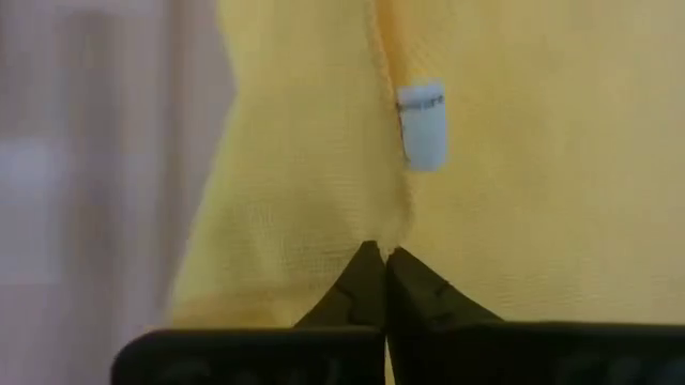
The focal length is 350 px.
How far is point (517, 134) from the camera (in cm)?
12.6
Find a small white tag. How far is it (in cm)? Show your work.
Pixel: (422, 97)
Opposite edges: (420, 85), (427, 170)
Span in pixels = sqrt((427 - 420)^2 + (170 - 85)^2) = 85 px
Physical span ≈ 3.1 cm
Distance = focal length * physical span / span in pixels = 350 * 3.1 / 85 = 12.8 cm
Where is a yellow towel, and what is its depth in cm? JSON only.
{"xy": [543, 219], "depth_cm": 12.5}
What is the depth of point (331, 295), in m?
0.070
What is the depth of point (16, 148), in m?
0.139
